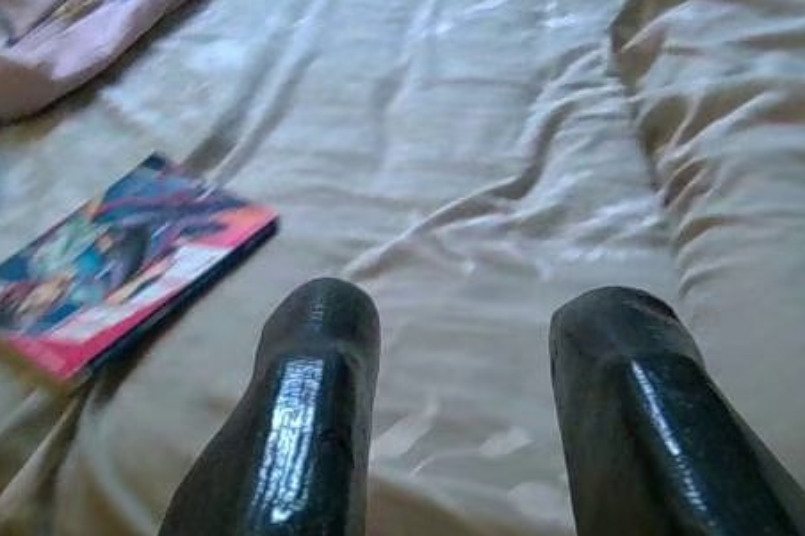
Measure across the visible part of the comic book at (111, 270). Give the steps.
Actual span ≈ 20.1 cm
Edge pixels: (6, 343), (224, 193)
Apparent span = √((224 − 6)² + (343 − 193)²) = 265 px
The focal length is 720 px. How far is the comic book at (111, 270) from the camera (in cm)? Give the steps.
Depth = focal length × actual span / apparent span = 720 × 20.1 / 265 = 54.6 cm
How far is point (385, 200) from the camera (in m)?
0.604
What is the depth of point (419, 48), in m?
0.781
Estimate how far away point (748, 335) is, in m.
0.363
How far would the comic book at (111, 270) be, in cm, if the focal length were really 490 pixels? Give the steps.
Depth = focal length × actual span / apparent span = 490 × 20.1 / 265 = 37.2 cm
